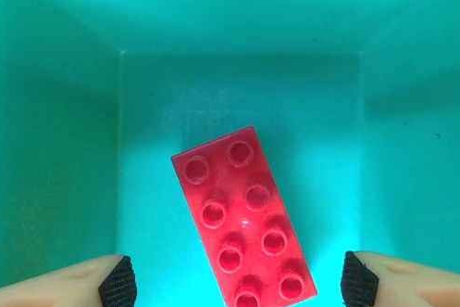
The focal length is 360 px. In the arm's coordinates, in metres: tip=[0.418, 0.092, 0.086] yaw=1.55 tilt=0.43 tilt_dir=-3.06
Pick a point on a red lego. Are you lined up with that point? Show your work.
Red lego: at (254, 253)
Spot straight below the gripper: (242, 231)
Error right in the picture ≈ 0.005 m
Error up in the picture ≈ -0.008 m
Picture right, in the arm's axes = (cos(yaw), sin(yaw)) = (cos(1.55), sin(1.55)) = (0.021, 1.000)
Picture up, in the arm's axes = (-sin(yaw), cos(yaw)) = (-1.000, 0.021)
Move = error right × picture right + error up × picture up = 0.005 × (0.021, 1.000) + (-0.008) × (-1.000, 0.021) = (0.008, 0.005) m
Target = tip + move = (0.418, 0.092) + (0.008, 0.005) = (0.426, 0.097) m
Length of the move = √(0.008² + 0.005²) = 0.009 m
Lined up (within 0.02 m)? 0.009 < 0.02, so yes
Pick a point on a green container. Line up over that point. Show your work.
Green container: at (111, 40)
Spot straight below the gripper: (242, 231)
Error right in the picture ≈ -0.052 m
Error up in the picture ≈ 0.073 m
Picture right, in the arm's axes = (cos(yaw), sin(yaw)) = (cos(1.55), sin(1.55)) = (0.021, 1.000)
Picture up, in the arm's axes = (-sin(yaw), cos(yaw)) = (-1.000, 0.021)
Move = error right × picture right + error up × picture up = -0.052 × (0.021, 1.000) + 0.073 × (-1.000, 0.021) = (-0.074, -0.050) m
Target = tip + move = (0.418, 0.092) + (-0.074, -0.050) = (0.344, 0.042) m
Length of the move = √((-0.074)² + (-0.050)²) = 0.089 m
Lined up before the move (within 0.02 m)? 0.089 ≥ 0.02, so no
